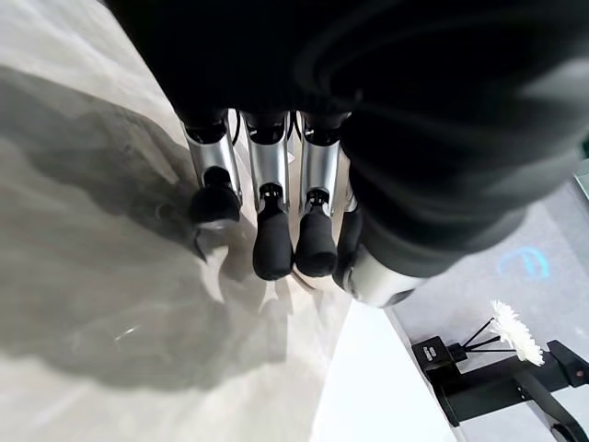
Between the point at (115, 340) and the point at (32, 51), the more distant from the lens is the point at (32, 51).
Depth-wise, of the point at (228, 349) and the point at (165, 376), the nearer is the point at (165, 376).
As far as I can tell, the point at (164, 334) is 90mm from the camera.
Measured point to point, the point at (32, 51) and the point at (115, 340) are 110mm apart.
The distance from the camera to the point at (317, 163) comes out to 127mm.
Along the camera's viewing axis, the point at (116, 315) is 81mm out.
